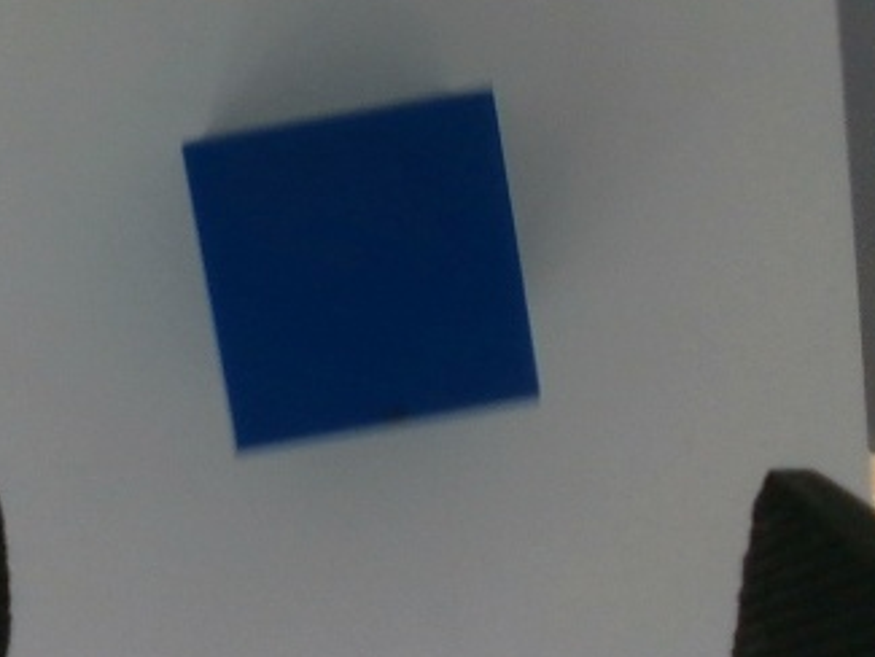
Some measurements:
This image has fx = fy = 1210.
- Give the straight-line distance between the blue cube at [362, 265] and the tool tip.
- 7.5 centimeters.
